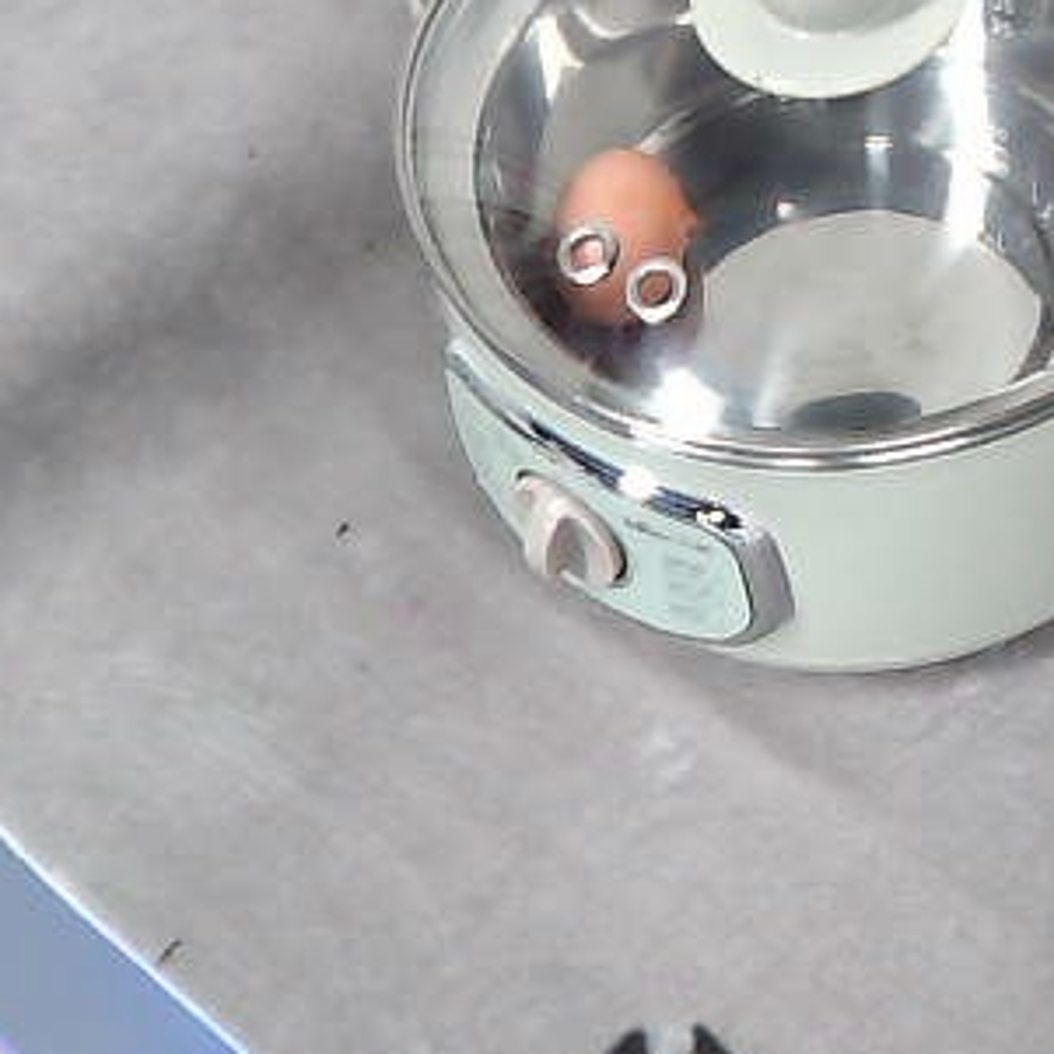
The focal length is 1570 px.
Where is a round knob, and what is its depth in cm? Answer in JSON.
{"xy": [576, 544], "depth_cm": 44.3}
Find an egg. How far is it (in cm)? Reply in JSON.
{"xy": [628, 218], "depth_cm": 40.9}
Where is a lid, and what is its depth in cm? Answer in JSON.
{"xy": [786, 194], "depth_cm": 55.1}
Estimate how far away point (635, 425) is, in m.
0.398
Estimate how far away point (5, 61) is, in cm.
66.5
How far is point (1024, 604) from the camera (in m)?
0.458
